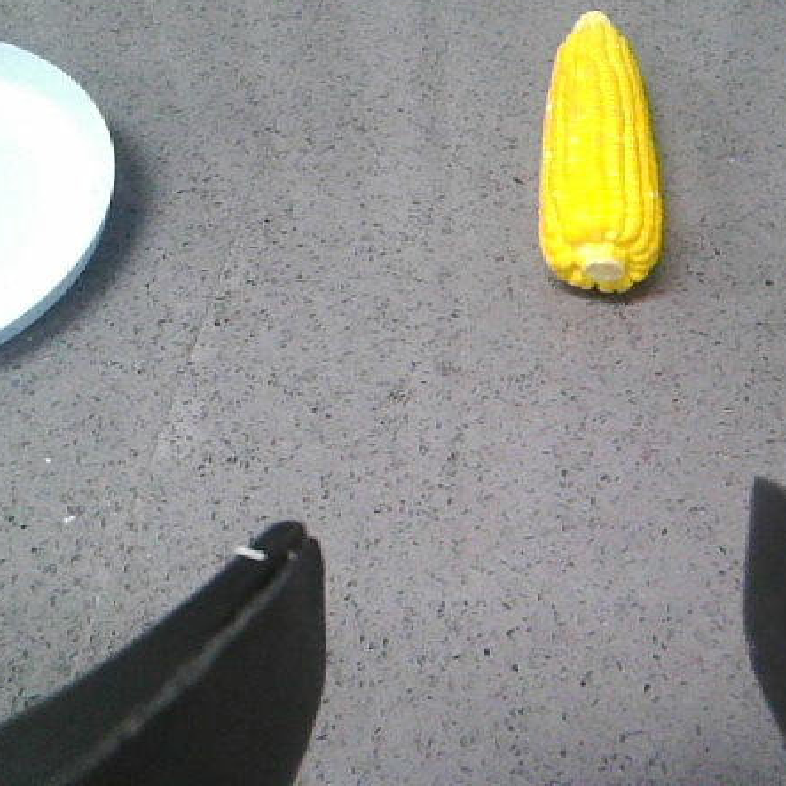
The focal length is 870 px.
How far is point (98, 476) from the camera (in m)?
0.314
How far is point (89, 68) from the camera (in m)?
0.460
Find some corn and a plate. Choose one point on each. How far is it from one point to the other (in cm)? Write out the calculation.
Corn: pixel (602, 204), depth ≈ 34.9 cm
Plate: pixel (38, 155), depth ≈ 41.2 cm
Gap in the image plane ≈ 26.0 cm
Depth gap = 41.2 − 34.9 = 6.3 cm
Distance = √(gap in the image plane² + depth gap²) = √(26.0² + 6.3²) = 26.8 cm
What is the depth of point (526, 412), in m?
0.336
